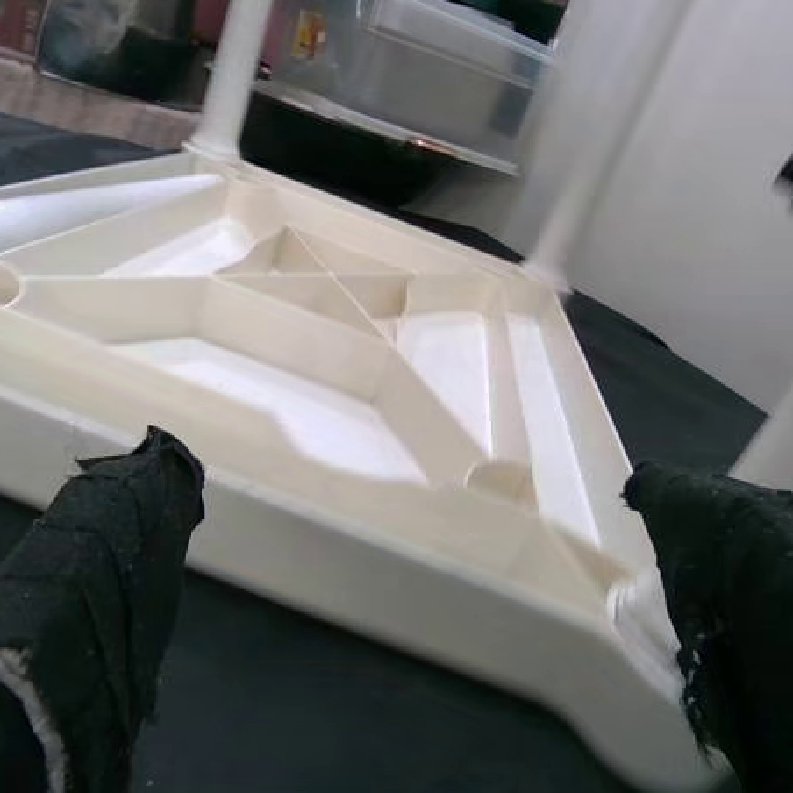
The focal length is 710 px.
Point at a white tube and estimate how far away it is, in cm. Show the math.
Location: (216, 137)
Edges: (214, 58), (256, 68)
Span in the image = sqrt((256 - 214)^2 + (68 - 58)^2) = 43 px
Actual span ≈ 3.1 cm
Distance = focal length * actual span / span in the image = 710 * 3.1 / 43 = 51.2 cm
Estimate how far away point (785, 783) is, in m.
0.07
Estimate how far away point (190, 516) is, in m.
0.10
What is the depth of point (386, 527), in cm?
17.1
